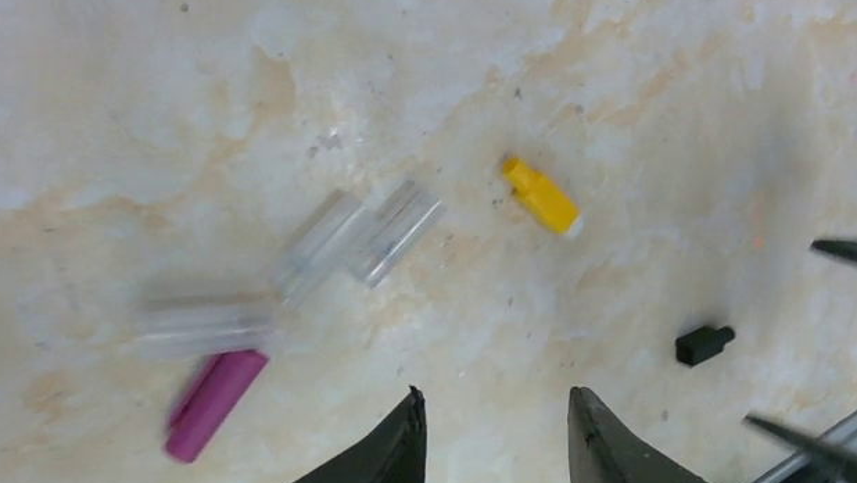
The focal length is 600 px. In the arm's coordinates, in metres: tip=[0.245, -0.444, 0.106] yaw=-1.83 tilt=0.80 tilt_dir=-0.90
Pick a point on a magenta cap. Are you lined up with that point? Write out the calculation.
Magenta cap: pixel (225, 379)
Spot straight below the gripper: (377, 325)
Error right in the picture ≈ -0.054 m
Error up in the picture ≈ -0.008 m
Picture right, in the arm's axes = (cos(yaw), sin(yaw)) = (cos(-1.83), sin(-1.83)) = (-0.256, -0.967)
Picture up, in the arm's axes = (-sin(yaw), cos(yaw)) = (0.967, -0.256)
Move = error right * picture right + error up * picture up = -0.054 * (-0.256, -0.967) + (-0.008) * (0.967, -0.256) = (0.006, 0.054) m
Goal = tip + move = (0.245, -0.444) + (0.006, 0.054) = (0.251, -0.390) m
Length of the move = sqrt(0.006^2 + 0.054^2) = 0.054 m
Lined up (within 0.02 m)? 0.054 >= 0.02, so no
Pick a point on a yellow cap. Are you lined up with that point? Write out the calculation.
Yellow cap: pixel (538, 193)
Spot straight below the gripper: (377, 325)
Error right in the picture ≈ 0.061 m
Error up in the picture ≈ 0.047 m
Picture right, in the arm's axes = (cos(yaw), sin(yaw)) = (cos(-1.83), sin(-1.83)) = (-0.256, -0.967)
Picture up, in the arm's axes = (-sin(yaw), cos(yaw)) = (0.967, -0.256)
Move = error right * picture right + error up * picture up = 0.061 * (-0.256, -0.967) + 0.047 * (0.967, -0.256) = (0.030, -0.071) m
Goal = tip + move = (0.245, -0.444) + (0.030, -0.071) = (0.275, -0.515) m
Length of the move = sqrt(0.030^2 + (-0.071)^2) = 0.077 m
Lined up (within 0.02 m)? 0.077 >= 0.02, so no
